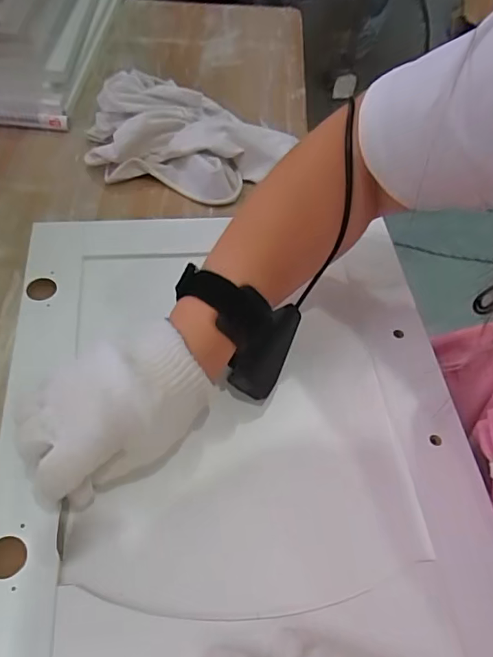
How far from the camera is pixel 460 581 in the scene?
0.282 meters

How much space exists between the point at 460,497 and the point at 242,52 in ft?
2.044

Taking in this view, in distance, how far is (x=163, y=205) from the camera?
497 millimetres

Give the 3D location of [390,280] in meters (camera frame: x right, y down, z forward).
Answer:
(0.124, -0.038, 0.434)

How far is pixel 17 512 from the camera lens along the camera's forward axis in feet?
0.882

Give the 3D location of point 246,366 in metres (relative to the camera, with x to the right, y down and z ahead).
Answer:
(-0.001, 0.028, 0.320)

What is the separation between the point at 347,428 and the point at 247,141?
0.321 m

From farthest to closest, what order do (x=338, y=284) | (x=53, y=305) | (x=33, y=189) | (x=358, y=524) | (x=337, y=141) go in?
(x=33, y=189), (x=338, y=284), (x=53, y=305), (x=337, y=141), (x=358, y=524)

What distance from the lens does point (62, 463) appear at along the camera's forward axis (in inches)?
9.57

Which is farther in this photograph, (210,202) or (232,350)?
(210,202)

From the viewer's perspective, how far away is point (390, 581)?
27.5 centimetres

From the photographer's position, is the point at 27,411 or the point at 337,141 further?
the point at 337,141

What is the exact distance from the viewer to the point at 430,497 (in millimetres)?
317

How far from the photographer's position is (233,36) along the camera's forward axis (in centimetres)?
71.1

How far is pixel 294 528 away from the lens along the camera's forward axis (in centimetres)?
29.4

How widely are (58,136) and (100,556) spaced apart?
470 millimetres

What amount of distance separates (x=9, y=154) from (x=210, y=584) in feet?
1.623

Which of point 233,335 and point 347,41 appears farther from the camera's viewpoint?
point 347,41

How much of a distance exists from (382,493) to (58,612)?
224 mm

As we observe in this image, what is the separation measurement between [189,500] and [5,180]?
396mm

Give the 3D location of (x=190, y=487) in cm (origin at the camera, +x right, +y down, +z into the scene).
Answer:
(-3.9, 11.1, 30.2)

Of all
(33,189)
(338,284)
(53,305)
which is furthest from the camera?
(33,189)

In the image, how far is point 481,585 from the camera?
282 mm
